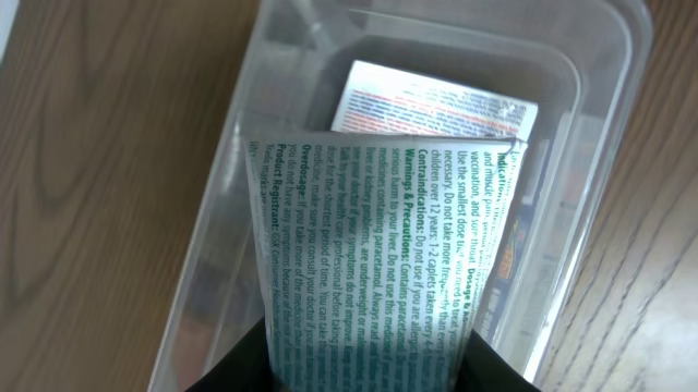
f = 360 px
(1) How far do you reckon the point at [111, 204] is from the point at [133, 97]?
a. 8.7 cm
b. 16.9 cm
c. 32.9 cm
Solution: a.
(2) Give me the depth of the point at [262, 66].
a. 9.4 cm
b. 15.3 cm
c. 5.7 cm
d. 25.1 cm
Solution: d.
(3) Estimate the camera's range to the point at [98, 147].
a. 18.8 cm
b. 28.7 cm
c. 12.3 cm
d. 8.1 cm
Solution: b.
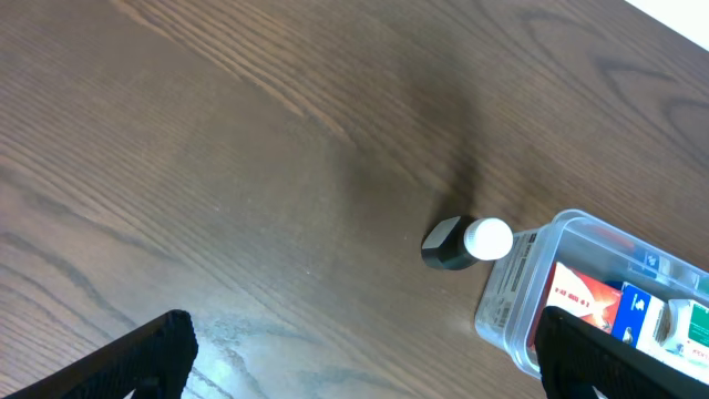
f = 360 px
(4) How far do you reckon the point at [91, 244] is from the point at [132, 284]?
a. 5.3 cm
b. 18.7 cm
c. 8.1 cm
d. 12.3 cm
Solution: a.
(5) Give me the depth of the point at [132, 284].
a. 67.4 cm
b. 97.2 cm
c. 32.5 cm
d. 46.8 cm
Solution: c.
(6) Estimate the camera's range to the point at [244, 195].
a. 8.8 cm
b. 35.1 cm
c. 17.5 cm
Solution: b.
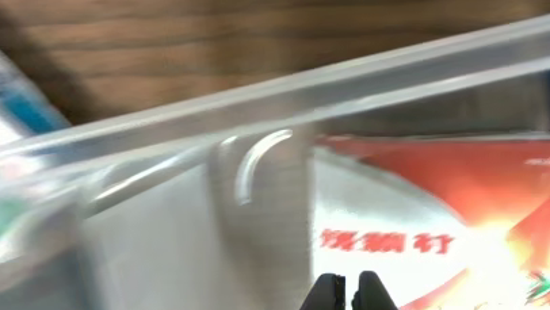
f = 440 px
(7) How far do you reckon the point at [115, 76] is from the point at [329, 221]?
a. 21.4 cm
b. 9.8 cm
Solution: b.
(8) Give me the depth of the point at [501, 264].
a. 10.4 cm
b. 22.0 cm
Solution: a.
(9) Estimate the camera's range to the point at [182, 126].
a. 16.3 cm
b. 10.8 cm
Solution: a.
